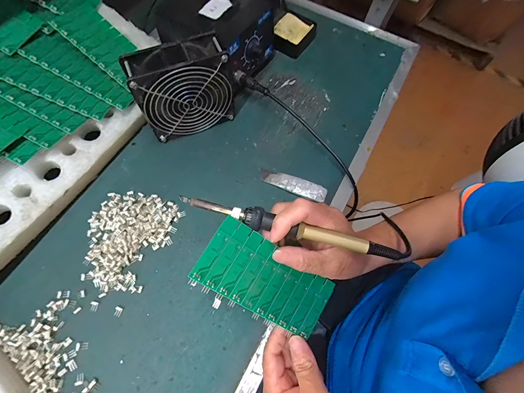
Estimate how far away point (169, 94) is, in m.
0.329
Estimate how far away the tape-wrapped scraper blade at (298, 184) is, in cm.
37.0
